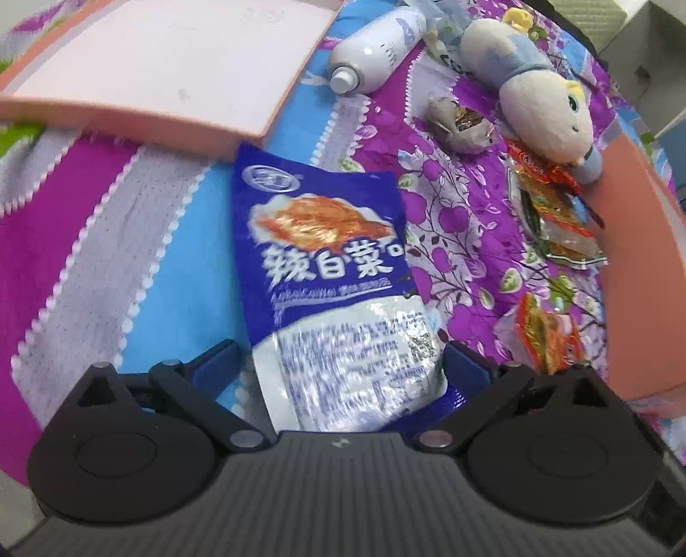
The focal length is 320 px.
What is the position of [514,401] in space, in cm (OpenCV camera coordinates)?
(4.6, 3.6, 7.2)

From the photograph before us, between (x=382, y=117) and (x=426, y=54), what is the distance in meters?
0.23

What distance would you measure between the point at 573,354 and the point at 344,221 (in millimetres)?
211

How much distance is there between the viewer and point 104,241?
0.485 ft

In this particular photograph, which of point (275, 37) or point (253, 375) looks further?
point (275, 37)

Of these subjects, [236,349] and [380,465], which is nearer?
[380,465]

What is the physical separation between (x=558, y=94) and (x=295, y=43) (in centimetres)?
30.1

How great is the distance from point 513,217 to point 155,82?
345mm

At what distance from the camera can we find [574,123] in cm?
27.2

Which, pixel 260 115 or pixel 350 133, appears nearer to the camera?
pixel 260 115

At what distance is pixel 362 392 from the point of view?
120 millimetres

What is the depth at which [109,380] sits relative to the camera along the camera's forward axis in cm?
7.0

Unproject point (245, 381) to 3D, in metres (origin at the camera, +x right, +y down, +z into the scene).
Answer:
(-0.048, 0.055, 0.146)

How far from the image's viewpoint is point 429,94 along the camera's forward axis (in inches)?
12.28

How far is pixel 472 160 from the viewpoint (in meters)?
0.29

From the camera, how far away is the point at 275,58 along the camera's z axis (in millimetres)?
257

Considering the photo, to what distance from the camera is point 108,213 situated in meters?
0.15

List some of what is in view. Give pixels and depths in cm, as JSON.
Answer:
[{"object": "shallow pink lid", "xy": [163, 64], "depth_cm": 21.9}, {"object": "red packet", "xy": [548, 334], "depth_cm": 20.0}]
